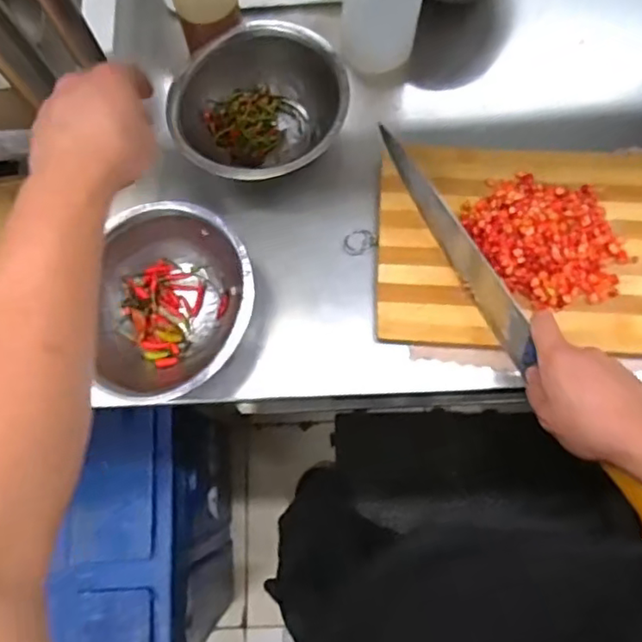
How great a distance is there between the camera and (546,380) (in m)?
0.479

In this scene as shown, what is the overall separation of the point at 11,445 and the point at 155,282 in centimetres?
32.4

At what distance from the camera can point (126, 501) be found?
2.742ft

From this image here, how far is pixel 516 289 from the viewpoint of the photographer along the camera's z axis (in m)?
0.567

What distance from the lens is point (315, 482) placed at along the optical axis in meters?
0.906

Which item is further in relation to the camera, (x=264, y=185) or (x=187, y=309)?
(x=264, y=185)

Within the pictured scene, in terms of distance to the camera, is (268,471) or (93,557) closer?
(93,557)

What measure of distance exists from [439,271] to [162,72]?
369 millimetres

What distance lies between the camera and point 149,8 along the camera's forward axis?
70.1 centimetres

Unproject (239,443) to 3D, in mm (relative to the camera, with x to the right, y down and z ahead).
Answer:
(-177, 259, 1341)

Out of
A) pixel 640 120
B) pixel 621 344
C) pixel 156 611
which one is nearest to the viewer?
pixel 621 344

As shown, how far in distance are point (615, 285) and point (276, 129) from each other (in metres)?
0.369

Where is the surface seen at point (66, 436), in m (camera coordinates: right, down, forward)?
(-0.132, 0.059, 0.321)

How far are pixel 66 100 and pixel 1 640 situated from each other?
1.011 ft

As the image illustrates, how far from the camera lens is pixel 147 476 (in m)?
0.843

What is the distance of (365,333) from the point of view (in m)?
0.596

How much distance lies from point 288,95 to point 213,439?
679 millimetres

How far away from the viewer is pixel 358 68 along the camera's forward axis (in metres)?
0.668

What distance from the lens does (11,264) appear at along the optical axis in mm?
320

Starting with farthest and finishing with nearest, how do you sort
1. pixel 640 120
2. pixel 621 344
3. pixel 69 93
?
pixel 640 120, pixel 621 344, pixel 69 93

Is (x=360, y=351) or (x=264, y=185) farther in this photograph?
(x=264, y=185)

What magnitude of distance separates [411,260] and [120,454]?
1.641 ft

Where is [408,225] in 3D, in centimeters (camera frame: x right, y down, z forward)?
(8.6, -9.4, 59.1)
